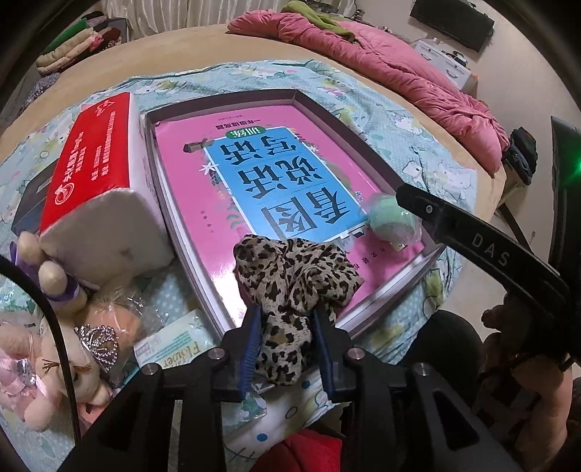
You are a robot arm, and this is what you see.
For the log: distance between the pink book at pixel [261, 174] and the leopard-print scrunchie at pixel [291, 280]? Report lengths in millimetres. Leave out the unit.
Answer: 126
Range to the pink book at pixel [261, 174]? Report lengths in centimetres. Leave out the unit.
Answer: 20.9
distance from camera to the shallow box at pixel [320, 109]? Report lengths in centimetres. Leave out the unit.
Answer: 26.4
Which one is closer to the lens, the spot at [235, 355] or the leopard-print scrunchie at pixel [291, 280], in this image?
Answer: spot at [235, 355]
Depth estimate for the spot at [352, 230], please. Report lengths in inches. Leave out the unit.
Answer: 7.9
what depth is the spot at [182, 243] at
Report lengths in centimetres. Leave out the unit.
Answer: 16.0
